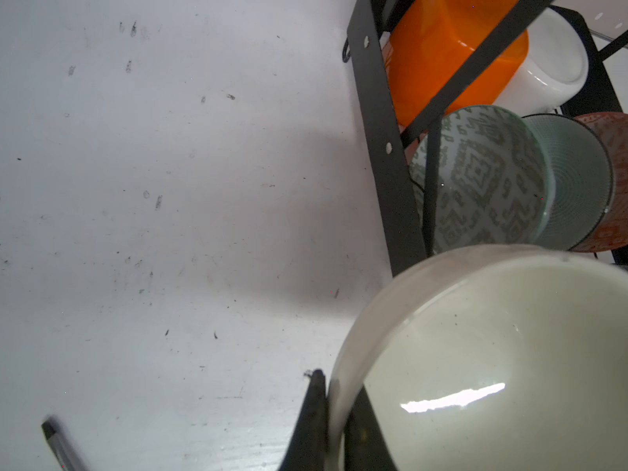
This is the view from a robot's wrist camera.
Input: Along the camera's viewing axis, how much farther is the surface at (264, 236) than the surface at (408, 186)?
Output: 4.8cm.
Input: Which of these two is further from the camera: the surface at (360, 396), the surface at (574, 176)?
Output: The surface at (574, 176).
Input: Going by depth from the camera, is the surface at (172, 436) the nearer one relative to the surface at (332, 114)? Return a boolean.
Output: True
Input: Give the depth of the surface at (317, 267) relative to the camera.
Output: 23.0cm.
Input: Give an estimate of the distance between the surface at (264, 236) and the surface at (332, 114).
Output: 13.6cm.
